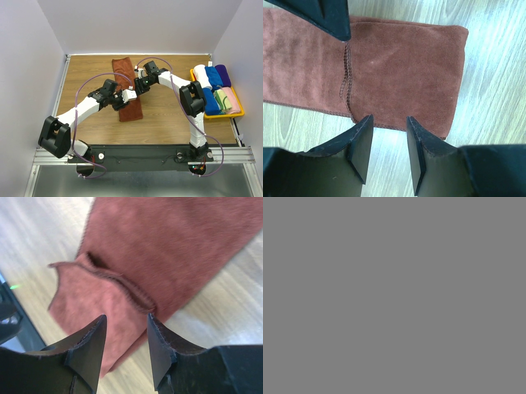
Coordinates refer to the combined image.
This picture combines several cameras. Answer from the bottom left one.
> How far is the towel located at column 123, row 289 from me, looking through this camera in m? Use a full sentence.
The depth of the towel located at column 123, row 289 is 0.175m.
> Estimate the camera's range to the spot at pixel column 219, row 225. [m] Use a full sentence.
In this image, the depth of the spot at pixel column 219, row 225 is roughly 0.122m.
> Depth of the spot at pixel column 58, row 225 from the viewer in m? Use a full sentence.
The range from the camera to the spot at pixel column 58, row 225 is 0.232m.
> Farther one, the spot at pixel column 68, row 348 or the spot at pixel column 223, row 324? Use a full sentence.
Of the spot at pixel column 68, row 348 and the spot at pixel column 223, row 324, the one farther from the camera is the spot at pixel column 223, row 324.
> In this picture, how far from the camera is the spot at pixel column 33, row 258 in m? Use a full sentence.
The camera sees the spot at pixel column 33, row 258 at a depth of 0.300m.
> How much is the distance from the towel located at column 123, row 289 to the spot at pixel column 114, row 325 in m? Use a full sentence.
From the towel located at column 123, row 289 to the spot at pixel column 114, row 325 it is 0.054m.
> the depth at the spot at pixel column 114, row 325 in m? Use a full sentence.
The image puts the spot at pixel column 114, row 325 at a depth of 0.204m.
